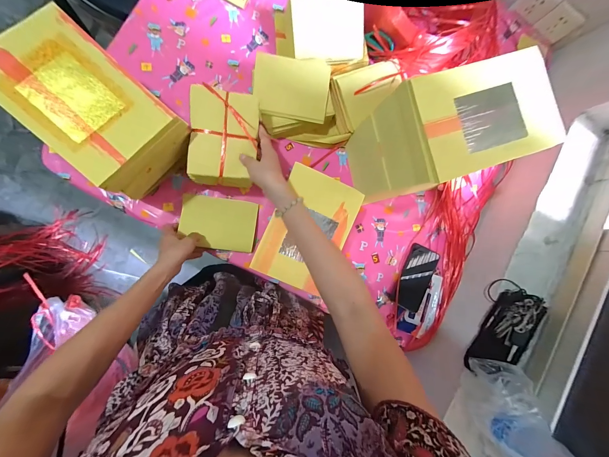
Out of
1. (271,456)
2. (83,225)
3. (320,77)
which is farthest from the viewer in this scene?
(83,225)

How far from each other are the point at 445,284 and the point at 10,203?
1803mm

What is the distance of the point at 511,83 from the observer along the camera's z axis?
0.424 metres

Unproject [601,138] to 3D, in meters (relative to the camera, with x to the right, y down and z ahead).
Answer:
(0.778, -0.235, 0.682)

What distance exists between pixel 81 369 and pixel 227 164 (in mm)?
362

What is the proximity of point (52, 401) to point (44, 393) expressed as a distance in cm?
1.3

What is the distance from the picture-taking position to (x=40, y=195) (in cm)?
115.4

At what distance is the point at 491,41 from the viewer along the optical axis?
701mm

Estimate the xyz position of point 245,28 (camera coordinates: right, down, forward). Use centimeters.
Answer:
(-14.3, -48.1, 62.5)

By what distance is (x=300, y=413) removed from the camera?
209 millimetres

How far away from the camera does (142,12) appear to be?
57.3cm

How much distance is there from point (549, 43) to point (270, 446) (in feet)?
4.050

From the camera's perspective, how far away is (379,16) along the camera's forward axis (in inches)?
24.39

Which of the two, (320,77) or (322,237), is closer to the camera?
(322,237)

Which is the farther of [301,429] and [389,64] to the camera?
[389,64]

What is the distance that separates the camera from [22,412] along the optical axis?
26.3 centimetres

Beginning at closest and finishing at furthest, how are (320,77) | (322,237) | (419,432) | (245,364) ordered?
1. (419,432)
2. (245,364)
3. (322,237)
4. (320,77)

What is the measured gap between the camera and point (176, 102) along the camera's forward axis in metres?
0.594

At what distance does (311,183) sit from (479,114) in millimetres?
302

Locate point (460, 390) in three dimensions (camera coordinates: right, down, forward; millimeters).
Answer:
(337, 351, 563)

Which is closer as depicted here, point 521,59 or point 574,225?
point 521,59

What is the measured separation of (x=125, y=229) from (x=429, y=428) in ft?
4.668

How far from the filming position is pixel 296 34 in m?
0.572
